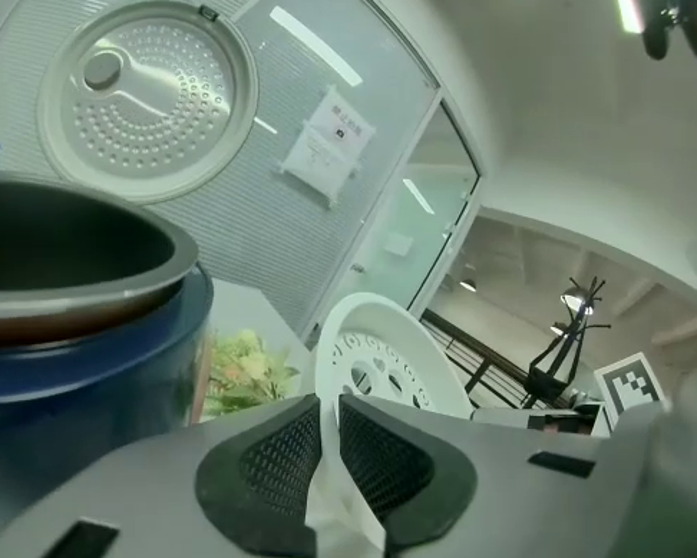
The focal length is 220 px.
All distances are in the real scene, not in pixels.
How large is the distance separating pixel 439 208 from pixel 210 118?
1769mm

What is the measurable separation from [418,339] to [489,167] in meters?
2.307

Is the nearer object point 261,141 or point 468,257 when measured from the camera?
point 261,141

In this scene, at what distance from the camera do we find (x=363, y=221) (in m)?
1.247

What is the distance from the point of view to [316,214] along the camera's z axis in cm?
107.4

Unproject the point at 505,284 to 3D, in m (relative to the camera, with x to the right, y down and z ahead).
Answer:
(3.857, 0.110, 4.799)

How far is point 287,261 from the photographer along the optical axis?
1090mm

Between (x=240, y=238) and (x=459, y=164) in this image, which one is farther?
(x=459, y=164)

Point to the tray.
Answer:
(382, 355)

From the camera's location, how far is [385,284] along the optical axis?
2.029 meters

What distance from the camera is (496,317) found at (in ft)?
16.223

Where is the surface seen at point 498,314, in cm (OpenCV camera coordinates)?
(379.8, 86.7, 495.1)

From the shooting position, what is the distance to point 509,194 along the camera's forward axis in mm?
1741

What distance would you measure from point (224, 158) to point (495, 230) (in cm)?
491.7

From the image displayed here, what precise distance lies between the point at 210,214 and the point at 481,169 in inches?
83.74

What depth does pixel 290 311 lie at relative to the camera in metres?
1.223

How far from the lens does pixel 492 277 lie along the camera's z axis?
491.7 cm

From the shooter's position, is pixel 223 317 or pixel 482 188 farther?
pixel 482 188
